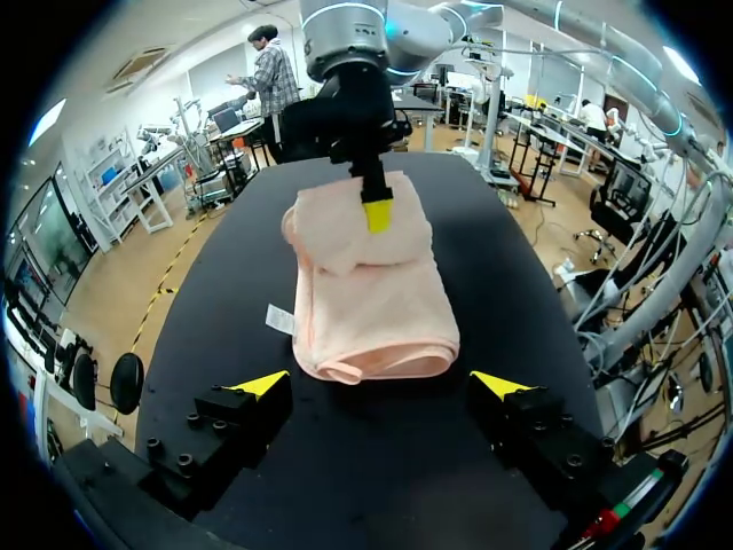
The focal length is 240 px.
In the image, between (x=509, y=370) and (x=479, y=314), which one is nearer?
(x=509, y=370)

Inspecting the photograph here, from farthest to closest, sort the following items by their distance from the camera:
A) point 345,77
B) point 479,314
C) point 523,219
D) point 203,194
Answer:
point 203,194
point 523,219
point 479,314
point 345,77

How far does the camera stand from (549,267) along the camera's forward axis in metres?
1.33

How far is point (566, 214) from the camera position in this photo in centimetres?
175.3

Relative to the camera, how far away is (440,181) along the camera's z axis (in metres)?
0.55

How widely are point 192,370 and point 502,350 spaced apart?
0.42 metres

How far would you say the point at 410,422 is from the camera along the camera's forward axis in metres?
0.22

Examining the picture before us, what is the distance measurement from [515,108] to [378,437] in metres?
5.16

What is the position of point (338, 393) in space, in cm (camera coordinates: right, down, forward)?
(-4.1, 12.1, 24.7)

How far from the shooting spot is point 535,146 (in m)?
2.56

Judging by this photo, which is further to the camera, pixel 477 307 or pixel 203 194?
pixel 203 194

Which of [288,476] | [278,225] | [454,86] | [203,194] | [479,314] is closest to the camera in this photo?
[288,476]

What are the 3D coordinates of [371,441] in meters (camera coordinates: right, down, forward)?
(-0.004, 0.162, 0.211)

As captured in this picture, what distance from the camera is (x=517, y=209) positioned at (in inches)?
69.35

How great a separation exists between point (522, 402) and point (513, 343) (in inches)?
9.56

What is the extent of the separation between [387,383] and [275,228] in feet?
1.19

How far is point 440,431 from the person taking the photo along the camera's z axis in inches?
8.42

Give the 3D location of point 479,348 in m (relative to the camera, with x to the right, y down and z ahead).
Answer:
(0.127, 0.080, 0.272)

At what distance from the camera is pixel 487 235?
0.41 metres

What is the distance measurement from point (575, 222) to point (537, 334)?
2.29m

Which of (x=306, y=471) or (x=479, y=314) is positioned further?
(x=479, y=314)

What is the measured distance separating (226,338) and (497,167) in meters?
2.52

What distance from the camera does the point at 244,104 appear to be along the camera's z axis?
9.250 feet
